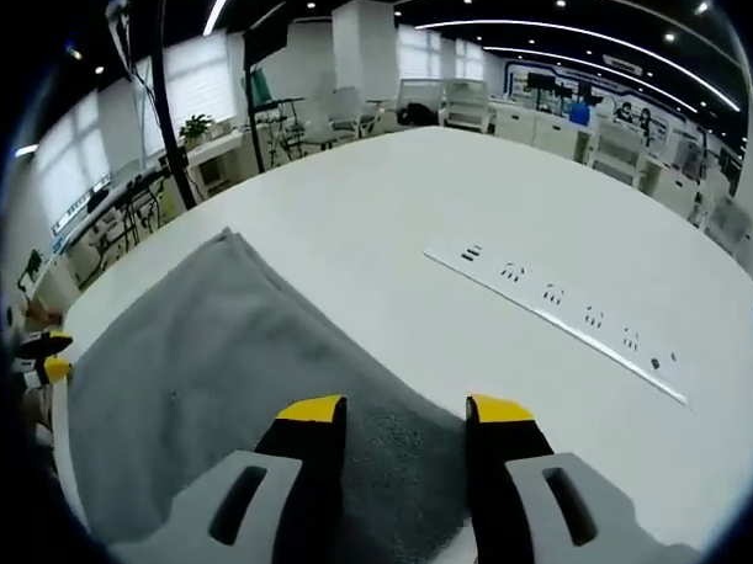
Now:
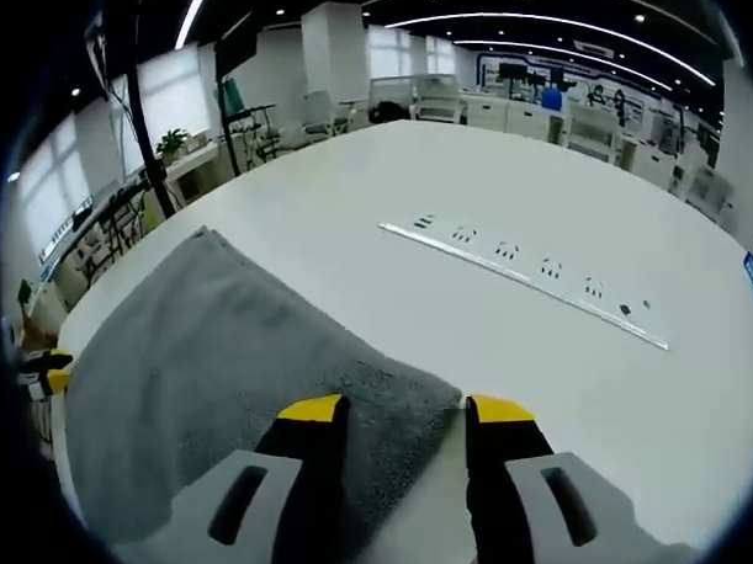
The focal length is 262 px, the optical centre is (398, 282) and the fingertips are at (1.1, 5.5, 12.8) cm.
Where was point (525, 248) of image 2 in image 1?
[569, 291]
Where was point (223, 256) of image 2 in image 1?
[247, 265]
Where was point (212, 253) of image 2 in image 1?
[235, 260]
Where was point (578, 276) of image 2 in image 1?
[617, 326]
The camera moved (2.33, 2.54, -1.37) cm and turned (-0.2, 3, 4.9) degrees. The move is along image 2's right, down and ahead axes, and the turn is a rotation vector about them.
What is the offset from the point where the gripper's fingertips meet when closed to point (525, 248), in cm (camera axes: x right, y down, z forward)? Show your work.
In image 1: (569, 291)
Lens distortion: too large to triangulate
Depth: about 21.3 cm
Right of the camera: about 11.4 cm
Down from the camera: about -3.0 cm
Offset = (right, down, depth) - fingertips = (11.4, -3.0, 21.3) - (1.1, 5.5, 12.8) = (10.3, -8.5, 8.5) cm
Between the fingers? no
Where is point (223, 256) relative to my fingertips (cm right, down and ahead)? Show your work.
In image 1: (247, 265)
Lens distortion: too large to triangulate
Depth: about 23.2 cm
Right of the camera: about -18.6 cm
Down from the camera: about -2.7 cm
Offset = (right, down, depth) - fingertips = (-18.6, -2.7, 23.2) - (1.1, 5.5, 12.8) = (-19.7, -8.2, 10.4) cm
Between the fingers? no
